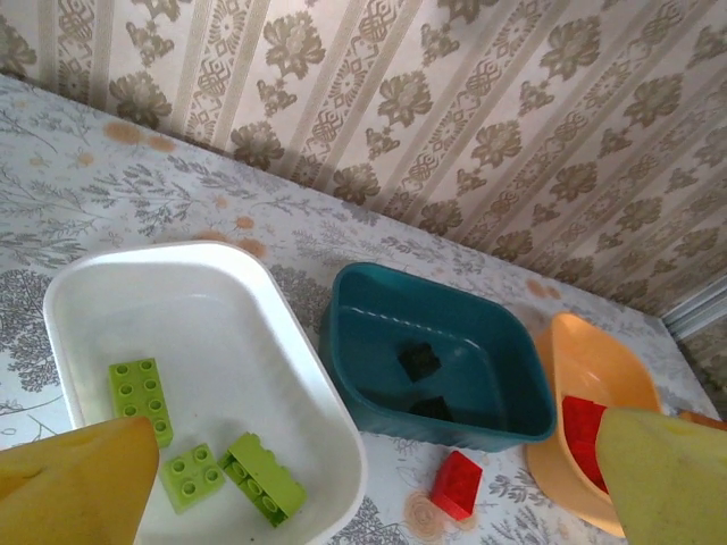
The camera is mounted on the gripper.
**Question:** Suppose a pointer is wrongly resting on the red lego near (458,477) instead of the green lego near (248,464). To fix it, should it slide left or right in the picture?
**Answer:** left

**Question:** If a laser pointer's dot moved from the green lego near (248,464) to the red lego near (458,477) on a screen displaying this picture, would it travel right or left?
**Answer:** right

